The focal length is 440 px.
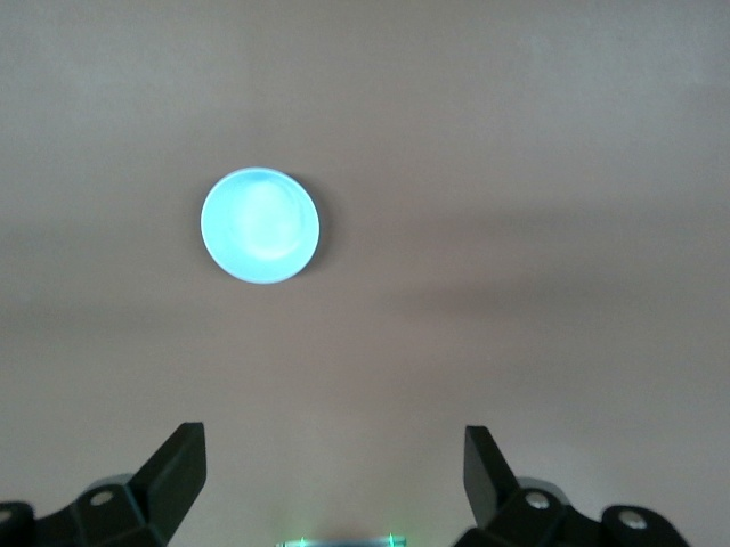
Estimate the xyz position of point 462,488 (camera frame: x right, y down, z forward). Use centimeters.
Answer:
(13.7, 30.8, 63.4)

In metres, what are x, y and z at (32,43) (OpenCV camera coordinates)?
(-0.327, -0.226, 0.428)

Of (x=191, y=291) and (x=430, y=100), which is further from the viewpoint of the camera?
(x=191, y=291)

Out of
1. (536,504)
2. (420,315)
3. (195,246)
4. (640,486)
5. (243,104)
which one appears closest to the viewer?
(536,504)

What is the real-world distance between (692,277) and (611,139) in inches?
8.50

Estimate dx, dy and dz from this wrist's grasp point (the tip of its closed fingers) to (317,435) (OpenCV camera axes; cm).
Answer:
(-5.6, 15.5, 42.5)

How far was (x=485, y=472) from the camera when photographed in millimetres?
120

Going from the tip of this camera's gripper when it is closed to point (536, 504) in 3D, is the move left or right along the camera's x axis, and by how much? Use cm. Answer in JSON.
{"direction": "right", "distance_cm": 5.0}

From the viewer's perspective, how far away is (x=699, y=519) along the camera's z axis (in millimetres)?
684

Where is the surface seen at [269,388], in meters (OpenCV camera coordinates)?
(-0.125, 0.144, 0.562)

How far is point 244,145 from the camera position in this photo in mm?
470

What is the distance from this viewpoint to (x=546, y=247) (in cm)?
52.9

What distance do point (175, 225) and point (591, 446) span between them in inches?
24.74

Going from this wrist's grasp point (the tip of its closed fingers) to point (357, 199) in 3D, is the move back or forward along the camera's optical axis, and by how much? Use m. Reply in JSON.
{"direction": "forward", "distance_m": 0.333}

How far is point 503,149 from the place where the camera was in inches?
19.27

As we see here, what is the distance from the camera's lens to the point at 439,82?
0.46 meters

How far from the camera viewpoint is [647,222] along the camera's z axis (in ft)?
1.73

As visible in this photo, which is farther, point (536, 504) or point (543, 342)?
point (543, 342)

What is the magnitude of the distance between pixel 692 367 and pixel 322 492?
54.0cm

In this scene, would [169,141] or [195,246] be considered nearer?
[169,141]

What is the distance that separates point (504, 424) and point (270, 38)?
21.75 inches

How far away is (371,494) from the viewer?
0.63 m

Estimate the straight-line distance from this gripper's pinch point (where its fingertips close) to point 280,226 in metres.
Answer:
0.36

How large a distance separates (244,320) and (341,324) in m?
0.12

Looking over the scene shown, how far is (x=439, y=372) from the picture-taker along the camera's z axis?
0.57 meters

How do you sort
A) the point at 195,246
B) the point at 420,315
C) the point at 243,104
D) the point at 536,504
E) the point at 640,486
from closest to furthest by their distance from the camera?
the point at 536,504 → the point at 243,104 → the point at 195,246 → the point at 420,315 → the point at 640,486

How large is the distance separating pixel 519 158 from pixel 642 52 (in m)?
0.17
